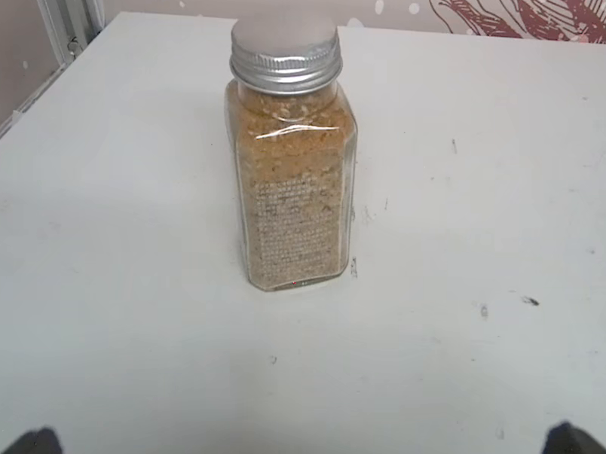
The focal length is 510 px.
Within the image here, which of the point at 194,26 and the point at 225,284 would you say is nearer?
the point at 225,284

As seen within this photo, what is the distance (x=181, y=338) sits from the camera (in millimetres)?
234

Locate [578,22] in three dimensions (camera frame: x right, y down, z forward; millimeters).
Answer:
(241, -169, 430)

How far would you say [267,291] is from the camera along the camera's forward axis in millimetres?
249

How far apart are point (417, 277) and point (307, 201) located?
0.077 metres

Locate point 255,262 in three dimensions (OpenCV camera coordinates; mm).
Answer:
(-21, 14, 235)

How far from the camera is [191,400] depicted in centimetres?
21.6

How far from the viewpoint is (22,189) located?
297 millimetres

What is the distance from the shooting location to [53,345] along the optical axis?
232 millimetres

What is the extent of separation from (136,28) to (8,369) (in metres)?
0.303

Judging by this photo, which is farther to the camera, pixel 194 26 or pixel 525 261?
pixel 194 26

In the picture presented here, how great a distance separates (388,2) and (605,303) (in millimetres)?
303

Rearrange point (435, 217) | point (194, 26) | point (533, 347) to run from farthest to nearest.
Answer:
point (194, 26) > point (435, 217) > point (533, 347)

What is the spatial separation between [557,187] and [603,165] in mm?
40

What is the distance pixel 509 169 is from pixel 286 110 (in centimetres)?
17.9

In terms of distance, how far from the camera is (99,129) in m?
0.334

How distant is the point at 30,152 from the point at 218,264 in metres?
0.156

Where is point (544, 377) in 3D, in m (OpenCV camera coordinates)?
(0.101, 0.057, 0.221)

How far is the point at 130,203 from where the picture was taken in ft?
0.946

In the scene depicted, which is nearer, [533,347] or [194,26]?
[533,347]

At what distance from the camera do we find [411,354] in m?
0.228

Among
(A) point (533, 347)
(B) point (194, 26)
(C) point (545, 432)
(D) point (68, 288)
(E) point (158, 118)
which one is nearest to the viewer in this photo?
(C) point (545, 432)

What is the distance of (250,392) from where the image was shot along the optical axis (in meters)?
0.217
